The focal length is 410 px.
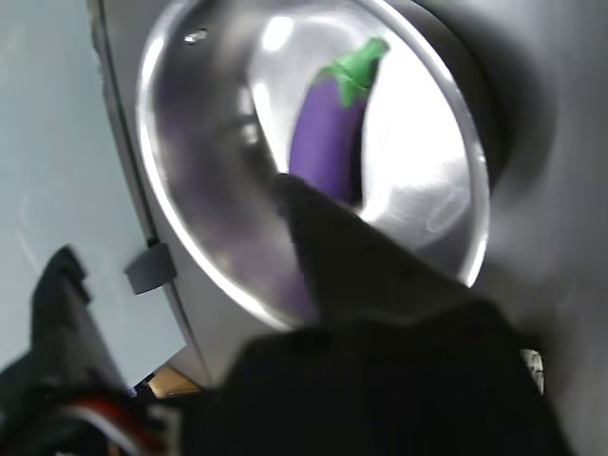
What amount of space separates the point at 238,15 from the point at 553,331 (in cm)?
31.2

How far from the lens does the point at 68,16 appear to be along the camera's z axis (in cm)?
38.2

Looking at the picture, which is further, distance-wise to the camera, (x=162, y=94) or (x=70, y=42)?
(x=70, y=42)

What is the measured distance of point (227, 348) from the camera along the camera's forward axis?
529 millimetres

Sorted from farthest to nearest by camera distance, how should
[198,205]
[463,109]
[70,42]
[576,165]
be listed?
1. [70,42]
2. [198,205]
3. [576,165]
4. [463,109]

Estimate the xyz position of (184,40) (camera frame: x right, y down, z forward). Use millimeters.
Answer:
(-66, -115, 218)

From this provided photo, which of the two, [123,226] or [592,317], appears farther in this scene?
[123,226]

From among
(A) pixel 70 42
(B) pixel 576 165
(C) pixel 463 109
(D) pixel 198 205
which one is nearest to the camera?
(C) pixel 463 109

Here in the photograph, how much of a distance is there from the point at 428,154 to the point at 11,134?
1.436 ft

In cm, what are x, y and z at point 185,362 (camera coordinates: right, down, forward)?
(-18.5, 22.4, 65.1)

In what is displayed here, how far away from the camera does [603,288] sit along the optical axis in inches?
8.09

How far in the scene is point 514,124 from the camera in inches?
8.09

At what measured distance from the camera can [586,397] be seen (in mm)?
239

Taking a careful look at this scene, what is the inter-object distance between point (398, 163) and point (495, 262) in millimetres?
97

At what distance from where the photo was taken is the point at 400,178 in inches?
10.60

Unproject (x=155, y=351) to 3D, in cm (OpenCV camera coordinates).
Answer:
(-20.0, 17.5, 54.3)

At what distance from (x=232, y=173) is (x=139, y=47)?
21.1cm

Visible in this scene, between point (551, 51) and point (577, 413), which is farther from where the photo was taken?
point (577, 413)

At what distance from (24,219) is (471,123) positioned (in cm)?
46.5

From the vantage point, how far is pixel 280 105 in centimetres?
29.3

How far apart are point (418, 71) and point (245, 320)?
344 millimetres

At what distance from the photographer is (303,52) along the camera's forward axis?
26.2 cm

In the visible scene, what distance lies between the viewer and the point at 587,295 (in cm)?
21.7
